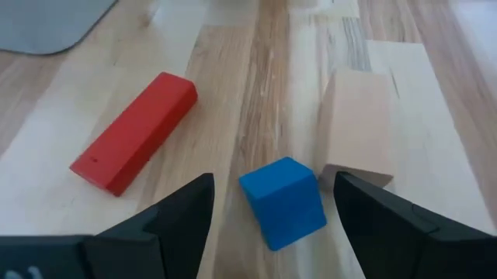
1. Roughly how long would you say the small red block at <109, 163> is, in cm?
7.1 cm.
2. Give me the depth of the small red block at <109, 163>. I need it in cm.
11.7 cm.
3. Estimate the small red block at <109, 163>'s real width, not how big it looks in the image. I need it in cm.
2.5 cm.
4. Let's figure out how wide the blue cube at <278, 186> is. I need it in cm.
2.8 cm.
